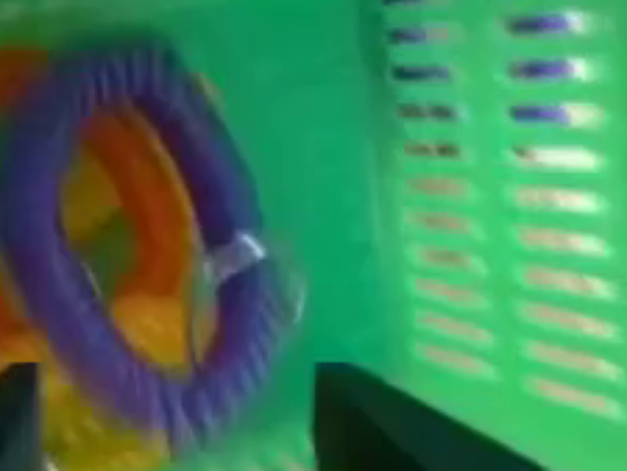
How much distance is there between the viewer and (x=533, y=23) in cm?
15.3

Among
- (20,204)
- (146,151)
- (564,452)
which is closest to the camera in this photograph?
(20,204)

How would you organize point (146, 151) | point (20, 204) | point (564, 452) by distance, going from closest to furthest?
point (20, 204) → point (146, 151) → point (564, 452)

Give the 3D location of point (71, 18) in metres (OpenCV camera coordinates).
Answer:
(-0.039, -0.035, 0.141)

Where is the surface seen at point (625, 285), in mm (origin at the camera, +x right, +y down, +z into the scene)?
(47, 8, 155)

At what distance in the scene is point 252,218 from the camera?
0.14m

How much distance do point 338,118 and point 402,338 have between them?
0.155 ft

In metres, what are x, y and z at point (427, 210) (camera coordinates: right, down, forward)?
(0.020, -0.005, 0.181)

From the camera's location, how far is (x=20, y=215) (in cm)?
11.1

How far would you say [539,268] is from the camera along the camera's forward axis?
16.7cm

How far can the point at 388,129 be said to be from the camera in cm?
18.1

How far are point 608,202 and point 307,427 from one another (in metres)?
0.07

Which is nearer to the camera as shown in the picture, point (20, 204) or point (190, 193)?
point (20, 204)

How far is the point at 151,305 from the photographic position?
5.46 inches

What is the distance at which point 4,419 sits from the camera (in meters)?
0.08

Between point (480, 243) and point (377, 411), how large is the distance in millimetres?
86

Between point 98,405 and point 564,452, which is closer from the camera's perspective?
point 98,405

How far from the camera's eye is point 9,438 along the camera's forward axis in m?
0.08

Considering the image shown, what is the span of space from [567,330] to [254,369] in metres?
0.06

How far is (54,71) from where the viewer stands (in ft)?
0.41

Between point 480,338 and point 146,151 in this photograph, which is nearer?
point 146,151

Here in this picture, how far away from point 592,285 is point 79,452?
0.293 feet

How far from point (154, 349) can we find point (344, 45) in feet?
0.24
